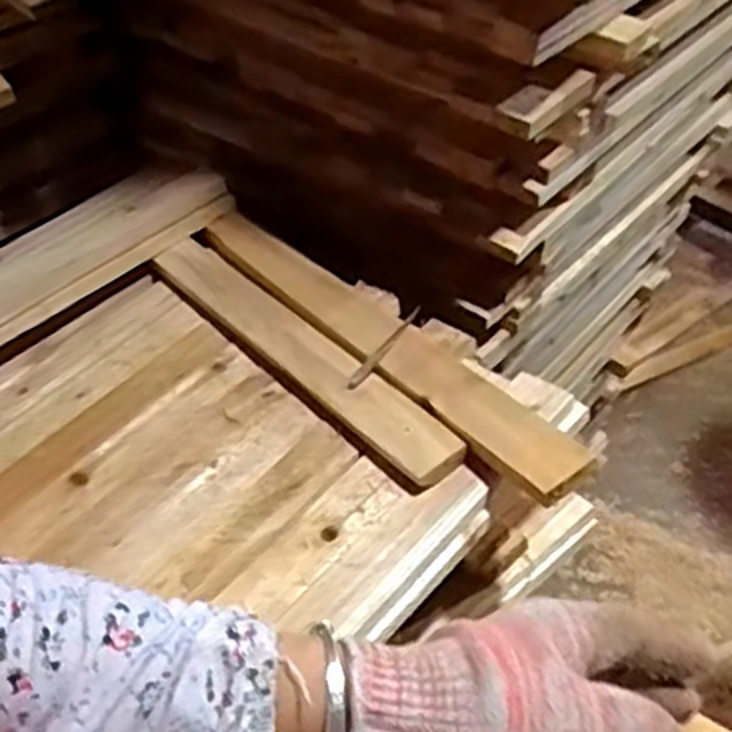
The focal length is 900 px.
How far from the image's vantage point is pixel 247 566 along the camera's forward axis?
0.531 meters

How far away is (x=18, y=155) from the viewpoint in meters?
0.866

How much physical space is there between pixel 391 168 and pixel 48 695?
20.66 inches

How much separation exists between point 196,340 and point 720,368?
142.9 cm

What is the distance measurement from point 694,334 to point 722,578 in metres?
0.542

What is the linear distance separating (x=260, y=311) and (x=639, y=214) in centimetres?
44.5

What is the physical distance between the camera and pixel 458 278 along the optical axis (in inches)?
32.27

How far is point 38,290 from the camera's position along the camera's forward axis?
2.252 feet

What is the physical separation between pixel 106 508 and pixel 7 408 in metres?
0.140

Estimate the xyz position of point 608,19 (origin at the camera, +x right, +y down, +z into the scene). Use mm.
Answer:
(175, -251, 659)

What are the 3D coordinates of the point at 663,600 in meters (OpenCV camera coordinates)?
(0.496, 0.393, 1.534)

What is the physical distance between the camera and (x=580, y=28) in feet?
2.075

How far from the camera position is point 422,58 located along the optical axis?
2.212 feet

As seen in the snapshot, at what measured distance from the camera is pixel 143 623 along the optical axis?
0.358m

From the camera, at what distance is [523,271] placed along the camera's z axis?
765mm

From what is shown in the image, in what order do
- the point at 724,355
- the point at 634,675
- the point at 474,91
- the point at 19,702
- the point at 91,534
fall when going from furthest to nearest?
the point at 724,355 > the point at 474,91 > the point at 91,534 > the point at 634,675 > the point at 19,702

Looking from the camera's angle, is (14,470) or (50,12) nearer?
(14,470)

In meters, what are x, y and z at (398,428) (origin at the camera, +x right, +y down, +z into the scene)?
(0.020, 0.039, 0.565)

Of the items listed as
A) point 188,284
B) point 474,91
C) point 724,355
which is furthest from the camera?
point 724,355

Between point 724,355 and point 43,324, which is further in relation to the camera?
point 724,355

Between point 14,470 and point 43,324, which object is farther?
point 43,324

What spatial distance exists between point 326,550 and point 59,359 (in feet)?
0.967

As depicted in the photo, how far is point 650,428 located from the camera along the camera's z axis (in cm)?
175.2
